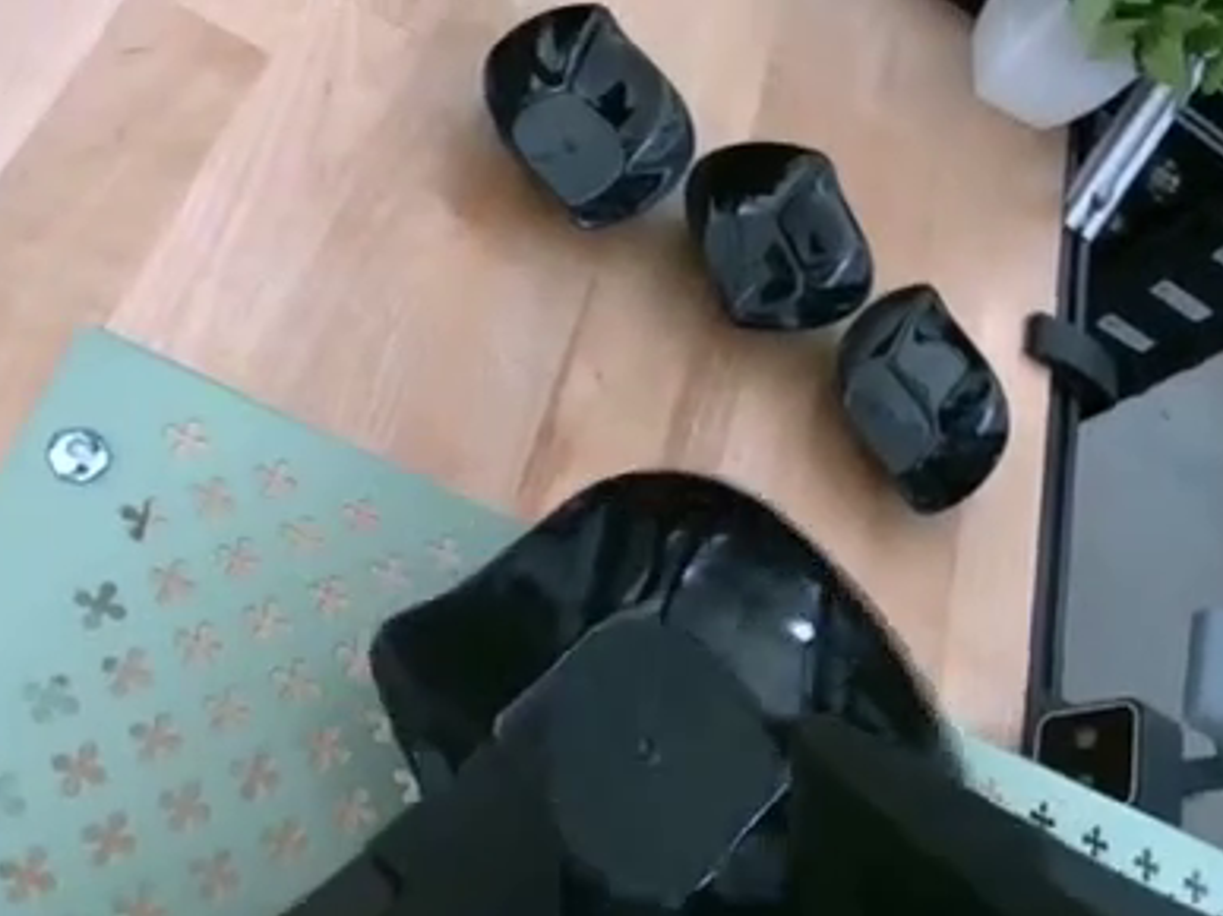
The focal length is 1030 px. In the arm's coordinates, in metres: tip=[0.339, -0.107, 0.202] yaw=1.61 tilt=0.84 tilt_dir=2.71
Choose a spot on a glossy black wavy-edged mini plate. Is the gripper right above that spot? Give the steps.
Glossy black wavy-edged mini plate: at (592, 115)
Spot straight below the gripper: (265, 889)
Error right in the image: about 0.084 m
Error up in the image: about 0.282 m
Image right, in the arm's axes = (cos(yaw), sin(yaw)) = (cos(1.61), sin(1.61)) = (-0.039, 0.999)
Image up, in the arm's axes = (-sin(yaw), cos(yaw)) = (-0.999, -0.039)
Move = error right * image right + error up * image up = 0.084 * (-0.039, 0.999) + 0.282 * (-0.999, -0.039) = (-0.285, 0.073) m
New position = tip + move = (0.339, -0.107) + (-0.285, 0.073) = (0.054, -0.034) m
Distance to move = sqrt((-0.285)^2 + 0.073^2) = 0.294 m
Lined up (within 0.02 m)? 0.294 >= 0.02, so no
